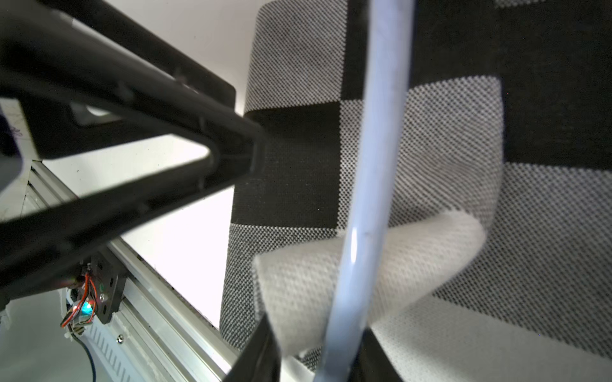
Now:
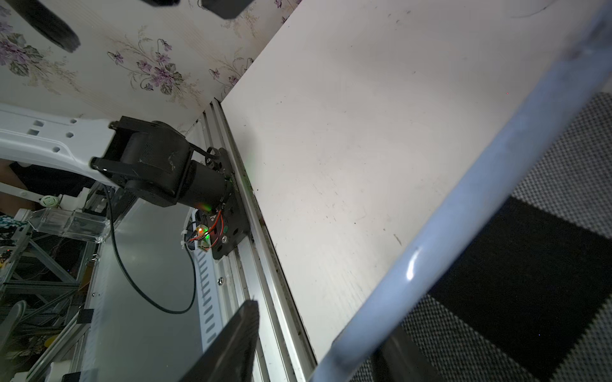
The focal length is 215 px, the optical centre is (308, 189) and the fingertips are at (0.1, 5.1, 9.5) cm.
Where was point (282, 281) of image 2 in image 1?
[179, 297]
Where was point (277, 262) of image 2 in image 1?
[166, 282]
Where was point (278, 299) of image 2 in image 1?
[184, 319]
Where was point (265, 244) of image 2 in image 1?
[150, 274]
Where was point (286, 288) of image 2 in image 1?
[185, 301]
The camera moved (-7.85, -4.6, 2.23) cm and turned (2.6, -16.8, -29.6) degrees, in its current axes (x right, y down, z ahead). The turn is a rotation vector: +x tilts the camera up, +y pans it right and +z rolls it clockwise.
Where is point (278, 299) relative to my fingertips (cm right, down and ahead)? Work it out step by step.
Same point in image 1: (184, 319)
Lens distortion: small
Corrected for the turn = (184, 319) rotated by (-2.6, 16.8, 29.6) degrees = (212, 258)
Shift in x = 212 - 278 = -66 px
Pixels from centre = 212 - 308 = -96 px
Depth = (focal length * move right - pixels from centre * move ahead) / shift = (215 * (-7.85) - (-96) * 2.23) / (-66) = (-1687.75 - (-214.08)) / (-66) = -1473.67 / (-66) = 22.3 cm
Right of the camera ~ -3.1 cm
Down from the camera ~ 10.7 cm
From the fingertips = (right, down, depth) - fingertips = (-3.1, 10.7, 22.3) - (0.1, 5.1, 9.5) = (-3.2, 5.6, 12.8) cm
Between the fingers? no
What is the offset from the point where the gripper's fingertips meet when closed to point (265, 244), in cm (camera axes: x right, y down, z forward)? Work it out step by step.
Same point in image 1: (150, 274)
Lens distortion: small
Corrected for the turn = (150, 274) rotated by (-2.6, 16.8, 29.6) degrees = (210, 209)
Shift in x = 210 - 265 = -55 px
Pixels from centre = 210 - 308 = -98 px
Depth = (focal length * move right - pixels from centre * move ahead) / shift = (215 * (-7.85) - (-98) * 2.23) / (-55) = (-1687.75 - (-218.54)) / (-55) = -1469.21 / (-55) = 26.7 cm
Right of the camera ~ -5.3 cm
Down from the camera ~ 6.3 cm
From the fingertips = (right, down, depth) - fingertips = (-5.3, 6.3, 26.7) - (0.1, 5.1, 9.5) = (-5.4, 1.2, 17.2) cm
Between the fingers? no
